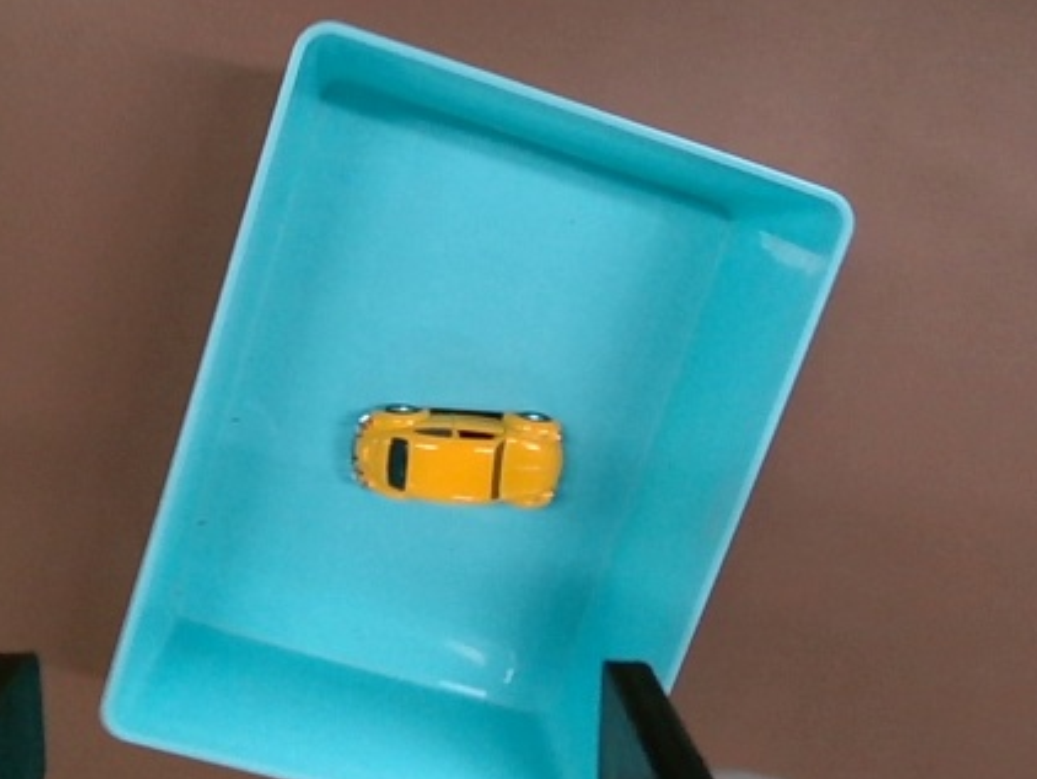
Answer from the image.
### To pick up the car, how wide is it across? Round it. Reply in plain English.
To fit around the car, the fingers should spread 5 centimetres.

### Need depth of the car from the camera. Round it. Reply in plain English.
The distance between the camera and the car comes out to 46 centimetres.

### Guess the length of the car. Round it. Reply in plain English.
Judging from the image, the car is about 11 centimetres long.

